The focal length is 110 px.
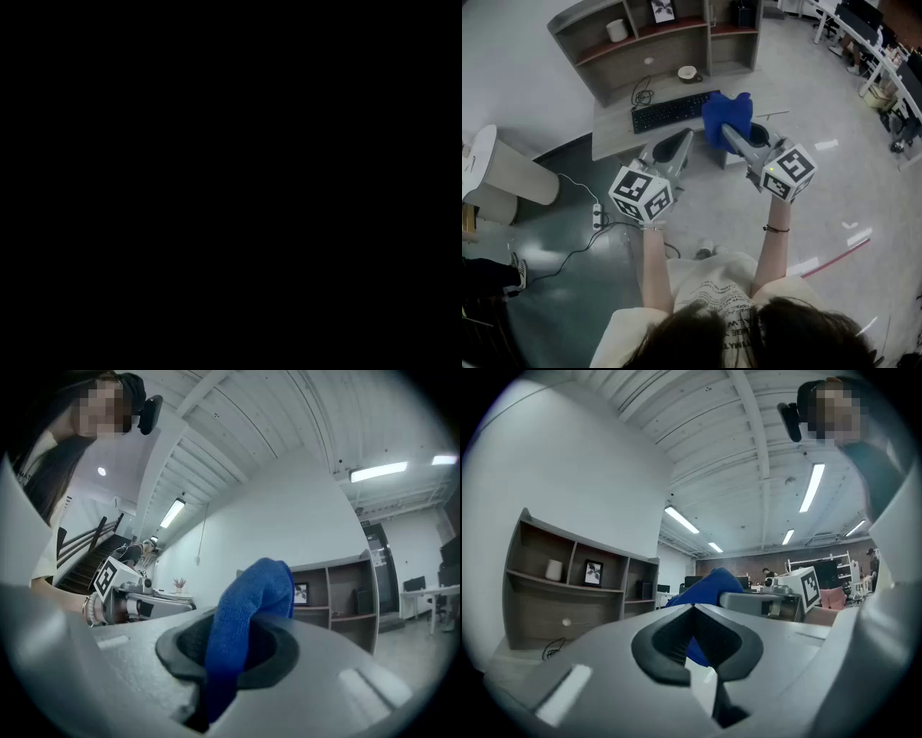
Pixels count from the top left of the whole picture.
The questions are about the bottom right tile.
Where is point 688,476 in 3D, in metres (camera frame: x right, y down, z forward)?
(-0.045, -1.422, 1.779)

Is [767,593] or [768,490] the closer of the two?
[767,593]

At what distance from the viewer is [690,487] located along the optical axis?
205.7 cm

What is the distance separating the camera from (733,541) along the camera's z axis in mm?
4306

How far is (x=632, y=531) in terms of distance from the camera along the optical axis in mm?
839

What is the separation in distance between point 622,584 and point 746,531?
390.7cm

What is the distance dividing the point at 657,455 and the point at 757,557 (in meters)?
5.217

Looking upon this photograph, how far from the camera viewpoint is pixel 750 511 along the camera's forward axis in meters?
2.559

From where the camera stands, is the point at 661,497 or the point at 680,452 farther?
the point at 680,452

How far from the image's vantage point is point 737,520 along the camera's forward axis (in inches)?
117.31

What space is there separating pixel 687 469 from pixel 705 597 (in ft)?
7.076

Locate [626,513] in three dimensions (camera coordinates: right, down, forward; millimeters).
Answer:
(-540, -329, 795)

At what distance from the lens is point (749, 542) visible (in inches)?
169.16

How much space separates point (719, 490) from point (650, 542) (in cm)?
190.6

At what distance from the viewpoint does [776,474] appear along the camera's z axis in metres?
1.466

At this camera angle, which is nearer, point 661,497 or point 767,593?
point 767,593

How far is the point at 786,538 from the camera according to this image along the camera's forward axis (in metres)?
2.923
